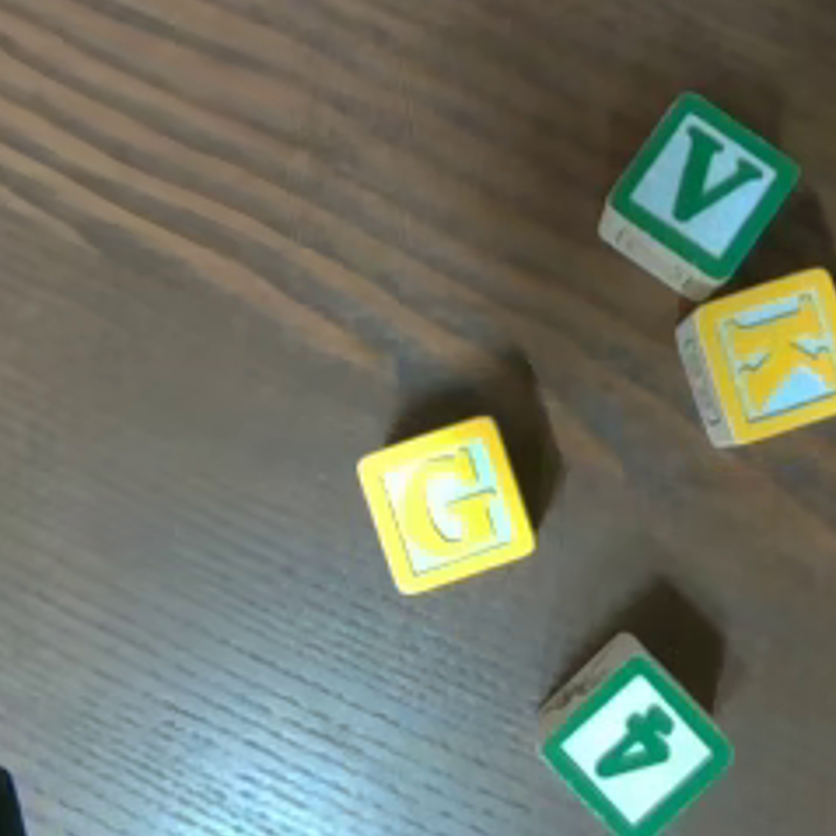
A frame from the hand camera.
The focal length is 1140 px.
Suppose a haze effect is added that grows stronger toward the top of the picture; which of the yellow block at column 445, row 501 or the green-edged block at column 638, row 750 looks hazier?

The yellow block.

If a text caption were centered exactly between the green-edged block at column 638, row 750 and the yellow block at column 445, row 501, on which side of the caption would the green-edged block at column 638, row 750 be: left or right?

Right.

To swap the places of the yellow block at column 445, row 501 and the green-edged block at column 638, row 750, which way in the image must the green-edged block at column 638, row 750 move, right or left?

Left.

